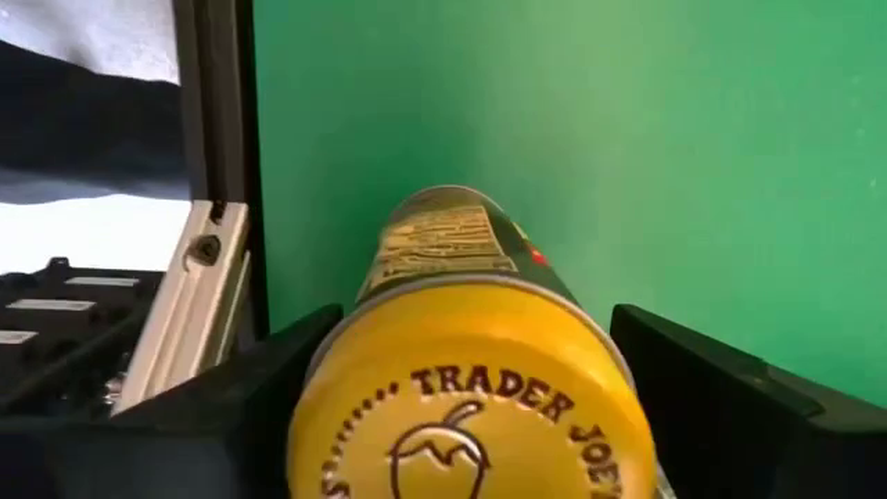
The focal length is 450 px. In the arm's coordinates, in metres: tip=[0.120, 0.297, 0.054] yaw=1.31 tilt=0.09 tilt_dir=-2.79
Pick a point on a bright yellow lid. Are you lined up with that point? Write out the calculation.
Bright yellow lid: at (470, 402)
Spot straight below the gripper: (480, 262)
Gap right in the image ≈ -0.004 m
Gap up in the image ≈ 0.016 m (measured parallel to the ground, though from here the point appears below the landing spot)
Image right, in the arm's axes = (cos(yaw), sin(yaw)) = (cos(1.31), sin(1.31)) = (0.258, 0.966)
Image up, in the arm's axes = (-sin(yaw), cos(yaw)) = (-0.966, 0.258)
Move = gap right · image right + gap up · image up = -0.004 · (0.258, 0.966) + 0.016 · (-0.966, 0.258) = (-0.016, 0.000) m
New position = tip + move = (0.120, 0.297) + (-0.016, 0.000) = (0.104, 0.297) m
Length of the move = √((-0.016)² + 0.000²) = 0.016 m
Lined up (within 0.02 m)? 0.016 < 0.02, so yes
